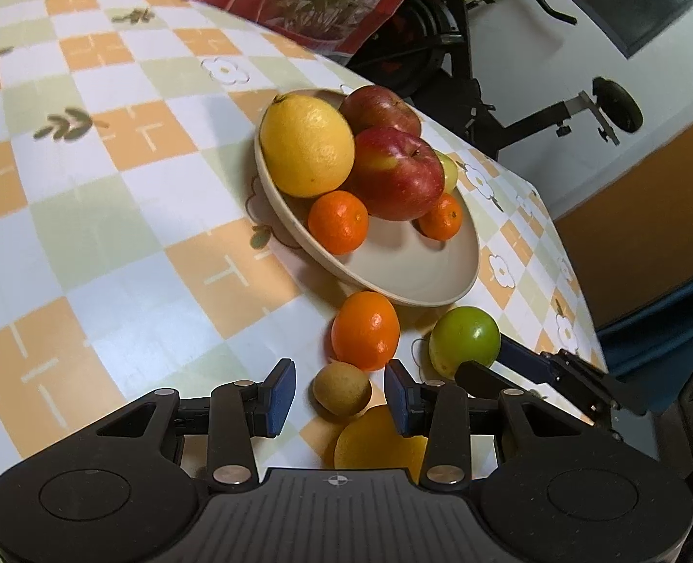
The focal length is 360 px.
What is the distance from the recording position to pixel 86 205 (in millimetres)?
145

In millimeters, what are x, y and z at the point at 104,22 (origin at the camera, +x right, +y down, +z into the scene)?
(-210, -229, 201)

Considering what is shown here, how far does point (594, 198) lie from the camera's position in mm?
710

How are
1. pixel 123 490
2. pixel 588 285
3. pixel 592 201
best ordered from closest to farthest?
pixel 123 490 → pixel 592 201 → pixel 588 285

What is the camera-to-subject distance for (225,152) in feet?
0.698

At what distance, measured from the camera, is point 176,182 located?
0.182 metres

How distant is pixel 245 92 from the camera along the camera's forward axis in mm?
255

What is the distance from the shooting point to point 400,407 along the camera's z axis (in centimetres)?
11.1

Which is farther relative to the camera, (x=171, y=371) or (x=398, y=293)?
(x=398, y=293)

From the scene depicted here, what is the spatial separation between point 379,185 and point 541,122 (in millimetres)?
1050

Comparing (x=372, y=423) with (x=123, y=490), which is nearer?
(x=123, y=490)

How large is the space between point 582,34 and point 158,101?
1480mm

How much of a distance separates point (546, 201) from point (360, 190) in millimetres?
1369

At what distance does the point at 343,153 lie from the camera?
0.645ft

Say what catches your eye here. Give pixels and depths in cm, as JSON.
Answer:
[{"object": "small brownish fruit", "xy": [341, 387], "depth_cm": 15.6}]

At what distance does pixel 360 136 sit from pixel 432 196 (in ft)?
0.196

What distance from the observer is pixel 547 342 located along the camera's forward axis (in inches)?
13.40

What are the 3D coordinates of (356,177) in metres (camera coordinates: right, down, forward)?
(0.006, -0.065, 0.219)
